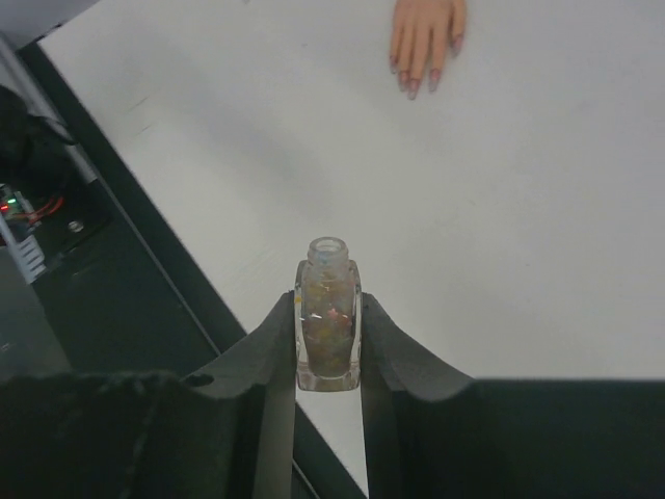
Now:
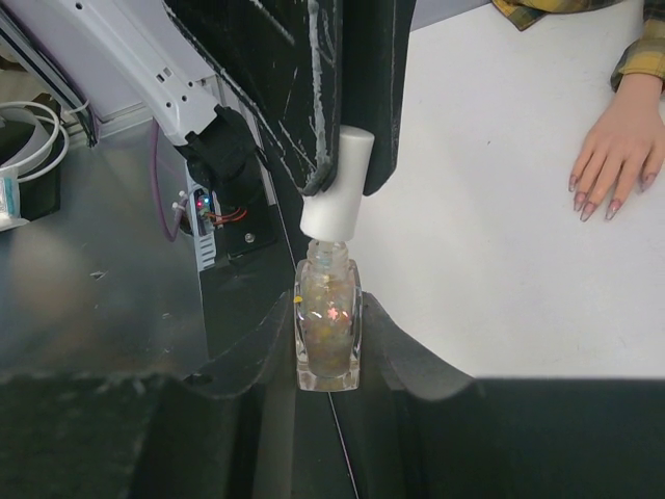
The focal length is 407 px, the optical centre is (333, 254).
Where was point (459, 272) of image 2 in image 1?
[311, 188]
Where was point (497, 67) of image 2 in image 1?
out of view
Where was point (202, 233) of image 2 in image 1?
[19, 239]
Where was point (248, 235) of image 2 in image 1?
[73, 223]
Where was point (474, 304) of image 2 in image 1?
[333, 214]
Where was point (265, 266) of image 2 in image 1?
[106, 251]
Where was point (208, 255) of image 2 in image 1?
[35, 261]
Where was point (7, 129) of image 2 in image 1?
out of view
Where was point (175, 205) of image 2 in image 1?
out of view
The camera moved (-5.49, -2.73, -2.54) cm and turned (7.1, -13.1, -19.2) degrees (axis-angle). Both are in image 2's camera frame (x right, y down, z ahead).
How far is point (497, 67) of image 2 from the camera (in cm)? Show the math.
Same point in image 1: out of view, so can't triangulate
Depth ≈ 63.2 cm
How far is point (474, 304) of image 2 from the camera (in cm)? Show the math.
Same point in image 1: (333, 214)
Lens distortion: small
Without the rotation = (333, 214) rotated by (-7.1, 13.1, 19.2) degrees = (431, 282)
Parallax in x = 431 - 474 = -43 px
Pixels from centre = 431 - 333 = 98 px
Depth = (focal length × move right - pixels from centre × move ahead) / parallax = (407 × (-5.49) - 98 × (-2.54)) / (-43) = (-2234.43 - (-248.92)) / (-43) = -1985.51 / (-43) = 46.2 cm
